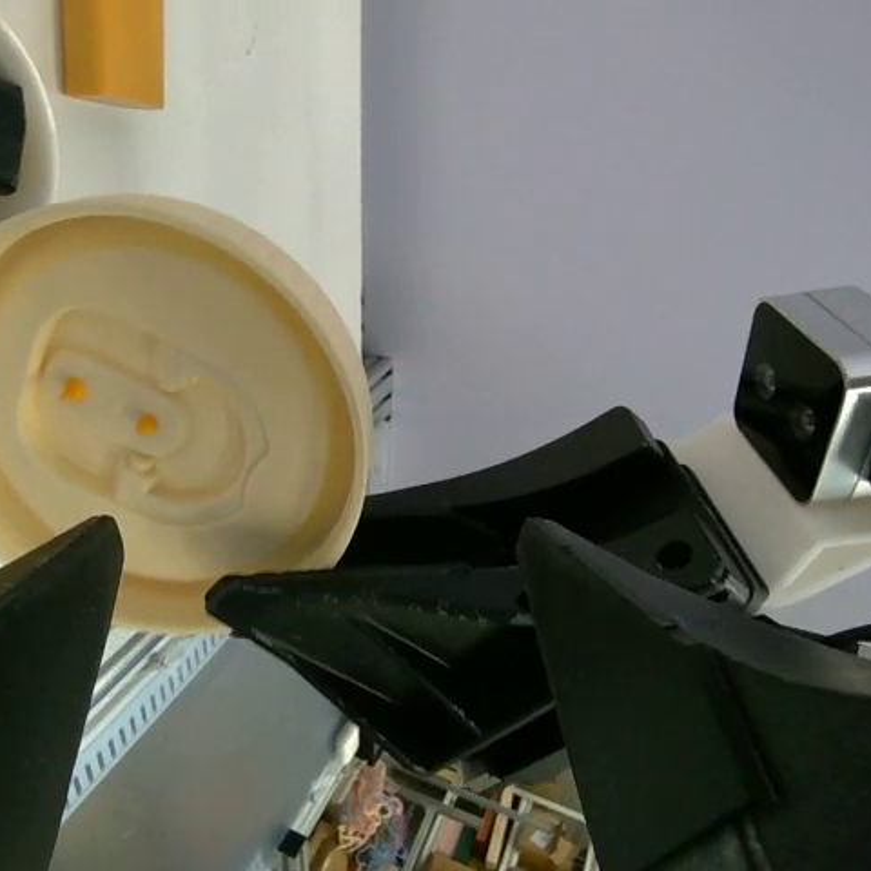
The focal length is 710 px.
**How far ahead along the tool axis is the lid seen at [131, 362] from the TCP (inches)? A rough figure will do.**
2

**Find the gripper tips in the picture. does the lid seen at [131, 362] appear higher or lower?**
higher

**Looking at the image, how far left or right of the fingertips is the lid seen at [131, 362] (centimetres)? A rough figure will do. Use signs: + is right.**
-5

